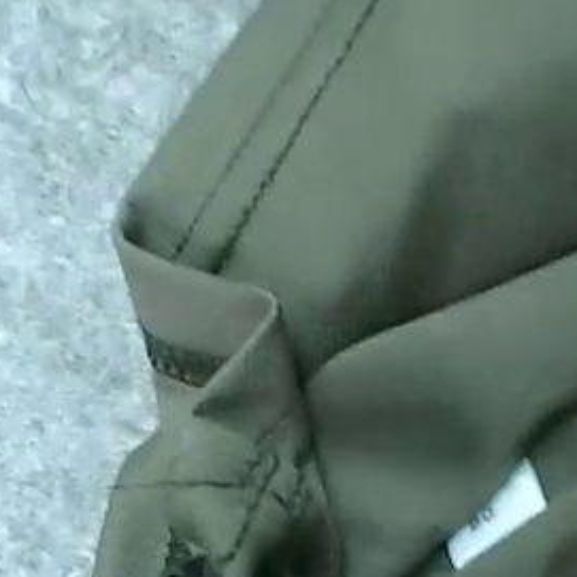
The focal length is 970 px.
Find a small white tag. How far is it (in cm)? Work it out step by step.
Pixel: (495, 516)
Edges: (455, 570), (537, 480)
Size in pixels = sqrt((537 - 455)^2 + (570 - 480)^2) = 122 px
Real size: about 1.8 cm
Distance = focal length * real size / size in pixels = 970 * 1.8 / 122 = 14.3 cm
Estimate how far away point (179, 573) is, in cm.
12.4
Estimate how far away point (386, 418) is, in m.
0.14
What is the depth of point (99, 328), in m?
0.15
